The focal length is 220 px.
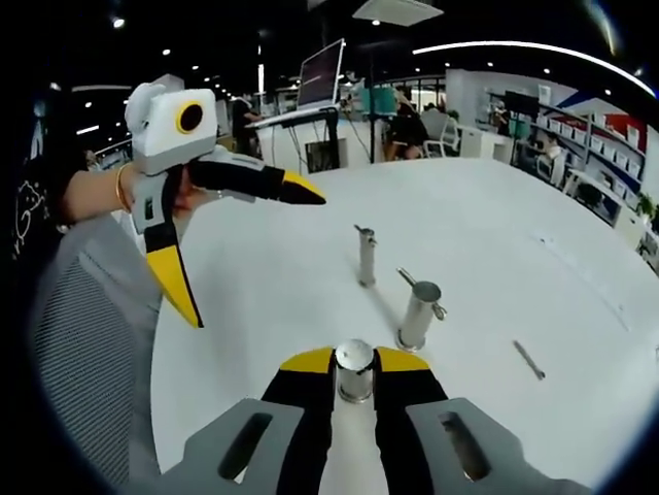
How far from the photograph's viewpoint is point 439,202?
0.375 meters

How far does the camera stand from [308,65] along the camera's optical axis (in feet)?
2.013

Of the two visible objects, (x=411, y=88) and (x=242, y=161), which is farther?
(x=411, y=88)

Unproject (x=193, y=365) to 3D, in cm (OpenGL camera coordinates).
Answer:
(-13.7, -10.4, -14.4)

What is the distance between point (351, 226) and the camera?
0.318m

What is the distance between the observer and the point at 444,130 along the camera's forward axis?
206.6 centimetres

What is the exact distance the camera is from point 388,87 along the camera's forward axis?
135.9 cm

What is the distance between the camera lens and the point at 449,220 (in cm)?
32.3

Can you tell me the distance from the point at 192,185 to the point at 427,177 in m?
0.497

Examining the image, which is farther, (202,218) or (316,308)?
(202,218)

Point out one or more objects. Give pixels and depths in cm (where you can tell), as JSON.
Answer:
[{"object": "white desk", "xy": [494, 226], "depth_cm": 30.6}, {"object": "loose cotter pin", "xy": [530, 360]}]

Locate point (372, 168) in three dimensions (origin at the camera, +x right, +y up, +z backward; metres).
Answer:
(0.078, 0.223, -0.553)

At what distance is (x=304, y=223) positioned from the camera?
0.334 m

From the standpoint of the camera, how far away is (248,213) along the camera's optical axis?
0.375 metres

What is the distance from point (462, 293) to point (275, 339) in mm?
190

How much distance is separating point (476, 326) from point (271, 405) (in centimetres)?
18.8

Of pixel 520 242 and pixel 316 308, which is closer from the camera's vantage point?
pixel 316 308

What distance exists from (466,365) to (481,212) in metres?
0.304
